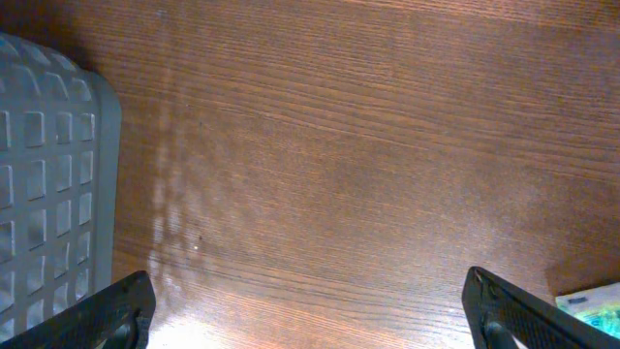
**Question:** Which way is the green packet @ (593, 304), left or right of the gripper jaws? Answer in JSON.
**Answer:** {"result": "right"}

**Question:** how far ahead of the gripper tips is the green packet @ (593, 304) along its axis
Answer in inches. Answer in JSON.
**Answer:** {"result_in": 4.6}

